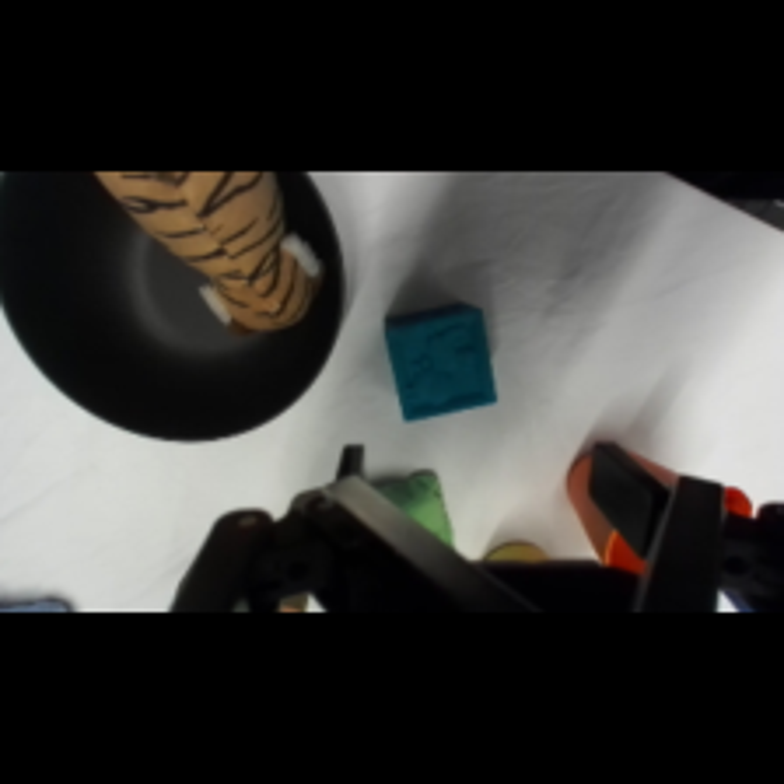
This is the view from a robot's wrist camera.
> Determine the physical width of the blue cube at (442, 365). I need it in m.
0.056 m
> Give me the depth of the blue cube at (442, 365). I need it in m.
0.243 m
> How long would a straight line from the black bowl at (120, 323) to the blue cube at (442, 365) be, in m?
0.204 m
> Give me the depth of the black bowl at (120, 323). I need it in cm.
26.7 cm
